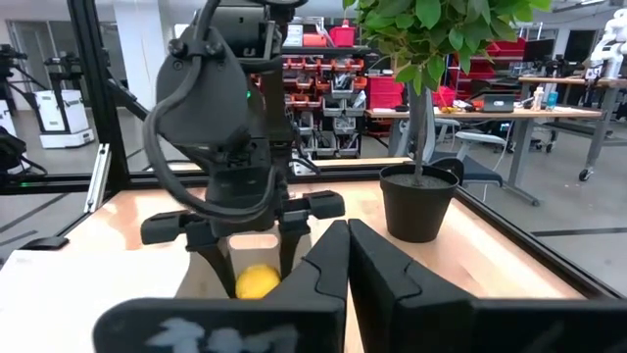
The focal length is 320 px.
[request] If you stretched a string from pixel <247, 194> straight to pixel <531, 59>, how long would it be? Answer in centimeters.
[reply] 492.6 centimeters.
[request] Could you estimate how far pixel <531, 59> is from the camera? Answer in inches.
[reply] 157.2 inches.
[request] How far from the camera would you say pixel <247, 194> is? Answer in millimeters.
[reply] 238 millimeters.
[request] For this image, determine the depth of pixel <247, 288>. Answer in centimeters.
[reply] 29.6 centimeters.
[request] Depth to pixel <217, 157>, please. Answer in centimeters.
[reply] 26.8 centimeters.
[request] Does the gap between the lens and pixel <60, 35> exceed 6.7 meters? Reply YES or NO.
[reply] NO.
